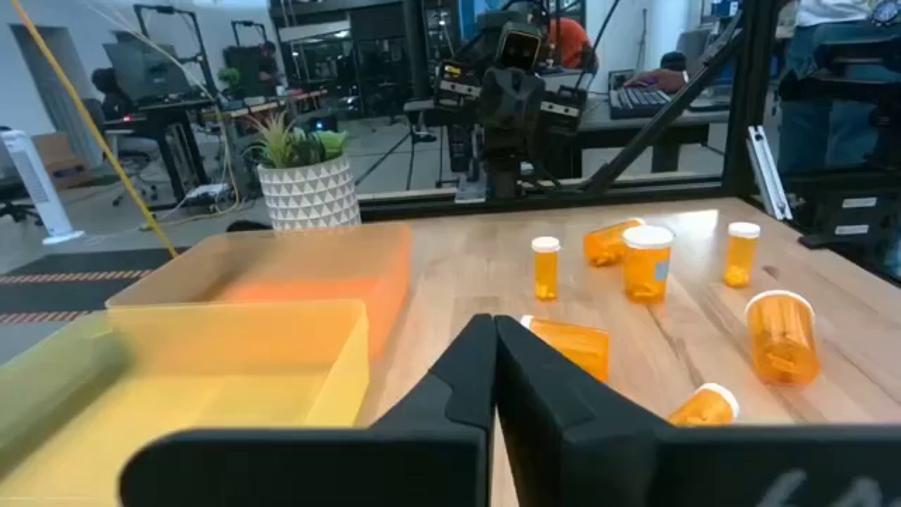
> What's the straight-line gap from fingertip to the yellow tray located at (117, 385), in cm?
42.9 cm
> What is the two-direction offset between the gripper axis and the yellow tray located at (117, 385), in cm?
left: 30.6 cm / down: 18.5 cm
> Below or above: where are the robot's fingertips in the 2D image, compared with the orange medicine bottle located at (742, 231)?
below
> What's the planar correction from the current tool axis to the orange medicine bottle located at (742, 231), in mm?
right: 264 mm / down: 69 mm
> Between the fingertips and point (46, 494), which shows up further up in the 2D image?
the fingertips
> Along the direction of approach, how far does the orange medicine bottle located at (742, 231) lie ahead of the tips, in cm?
31.9 cm
